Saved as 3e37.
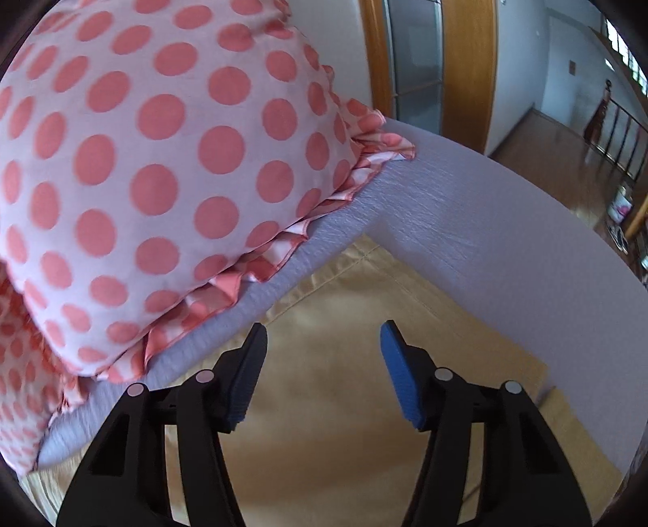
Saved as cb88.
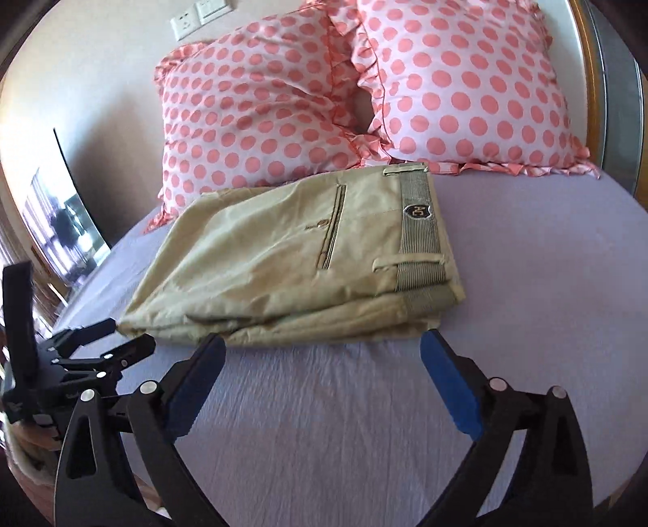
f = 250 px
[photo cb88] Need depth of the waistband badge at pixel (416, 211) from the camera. From where the picture was taken, the waistband badge at pixel (416, 211) is about 20.1 cm away.
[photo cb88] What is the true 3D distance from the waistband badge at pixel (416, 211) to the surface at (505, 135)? The direct distance between the waistband badge at pixel (416, 211) and the surface at (505, 135) works out to 23.0 cm.
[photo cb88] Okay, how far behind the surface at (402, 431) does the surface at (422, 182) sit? The distance from the camera to the surface at (422, 182) exceeds that to the surface at (402, 431) by 12.2 cm.
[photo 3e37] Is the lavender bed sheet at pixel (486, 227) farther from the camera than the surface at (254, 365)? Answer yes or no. yes
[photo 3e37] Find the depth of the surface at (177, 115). The photo places the surface at (177, 115) at a depth of 10.1 cm.
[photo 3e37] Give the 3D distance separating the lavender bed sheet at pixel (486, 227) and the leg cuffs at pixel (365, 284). The distance from the lavender bed sheet at pixel (486, 227) to the leg cuffs at pixel (365, 284) is 12.3 cm.
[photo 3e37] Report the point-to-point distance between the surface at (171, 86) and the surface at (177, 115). The surface at (177, 115) lies at a distance from the surface at (171, 86) of about 2.1 cm.
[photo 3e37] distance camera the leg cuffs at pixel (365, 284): The depth at the leg cuffs at pixel (365, 284) is 16.5 cm.
